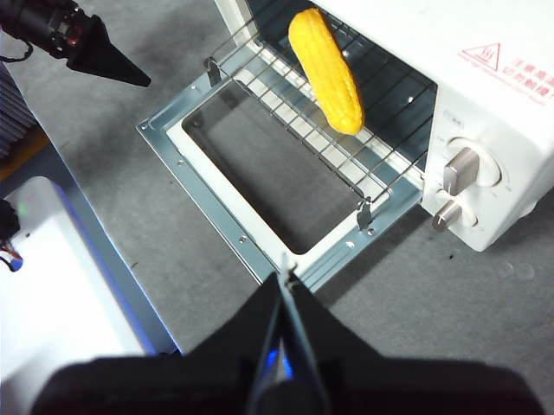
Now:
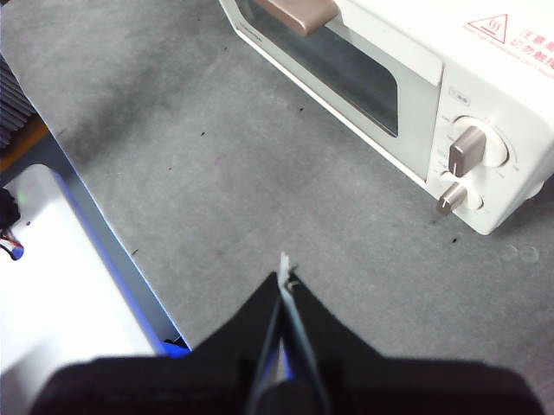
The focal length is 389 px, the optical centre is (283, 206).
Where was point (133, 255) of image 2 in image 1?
[133, 268]
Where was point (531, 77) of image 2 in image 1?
[522, 102]
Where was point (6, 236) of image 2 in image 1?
[5, 247]
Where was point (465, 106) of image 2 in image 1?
[459, 128]
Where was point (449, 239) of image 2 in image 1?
[446, 255]
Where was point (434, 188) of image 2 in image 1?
[430, 205]
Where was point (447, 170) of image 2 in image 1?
[442, 188]
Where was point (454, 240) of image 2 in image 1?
[451, 257]
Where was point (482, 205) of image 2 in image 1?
[476, 223]
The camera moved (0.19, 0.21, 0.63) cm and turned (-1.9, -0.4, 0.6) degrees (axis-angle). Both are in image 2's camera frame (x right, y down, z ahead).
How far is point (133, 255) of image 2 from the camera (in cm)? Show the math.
In image 1: (133, 268)
Lens distortion: small
Without the rotation = (133, 268) rotated by (1.9, 0.4, -0.6) degrees = (137, 256)
Disparity in x = 137 - 133 = 4 px, too small to triangulate
Estimated depth ~ 44.0 cm
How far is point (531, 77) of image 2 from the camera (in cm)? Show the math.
In image 1: (522, 102)
Lens distortion: small
Without the rotation = (522, 102) rotated by (1.9, 0.4, -0.6) degrees = (527, 85)
Disparity in y = 85 - 77 = 8 px, too small to triangulate
Estimated depth ~ 17.9 cm
